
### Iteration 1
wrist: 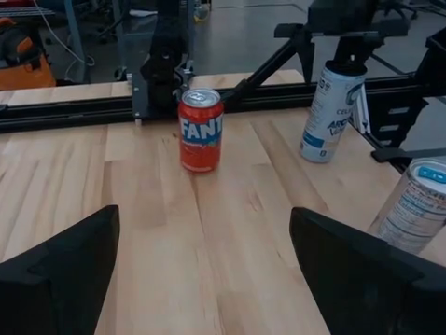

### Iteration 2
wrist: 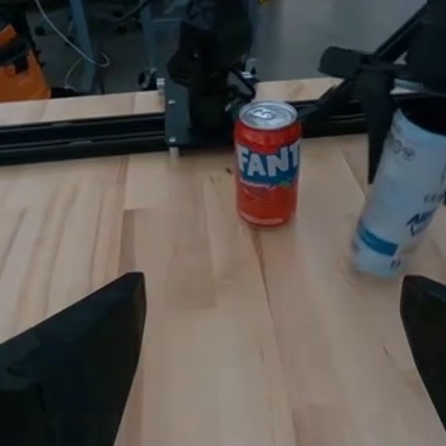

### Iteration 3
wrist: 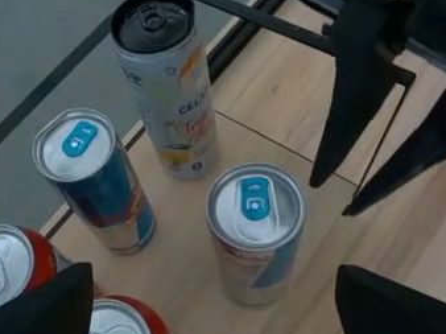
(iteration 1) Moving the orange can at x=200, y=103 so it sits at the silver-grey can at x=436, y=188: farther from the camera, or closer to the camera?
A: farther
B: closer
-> B
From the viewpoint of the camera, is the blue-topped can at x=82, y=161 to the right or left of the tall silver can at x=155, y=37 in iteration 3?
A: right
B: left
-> B
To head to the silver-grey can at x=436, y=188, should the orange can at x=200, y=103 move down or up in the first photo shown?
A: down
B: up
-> A
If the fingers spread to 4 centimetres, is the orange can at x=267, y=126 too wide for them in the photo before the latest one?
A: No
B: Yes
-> B
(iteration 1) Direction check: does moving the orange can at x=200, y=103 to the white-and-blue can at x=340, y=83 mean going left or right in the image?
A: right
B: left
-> A
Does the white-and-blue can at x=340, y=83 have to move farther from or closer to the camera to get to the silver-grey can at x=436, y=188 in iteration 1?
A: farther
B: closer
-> B
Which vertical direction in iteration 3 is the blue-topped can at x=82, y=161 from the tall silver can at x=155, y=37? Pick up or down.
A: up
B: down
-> B
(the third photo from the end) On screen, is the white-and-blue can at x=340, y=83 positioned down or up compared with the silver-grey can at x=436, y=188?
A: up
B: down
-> A
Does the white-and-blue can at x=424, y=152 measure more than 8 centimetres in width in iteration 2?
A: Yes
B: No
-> B
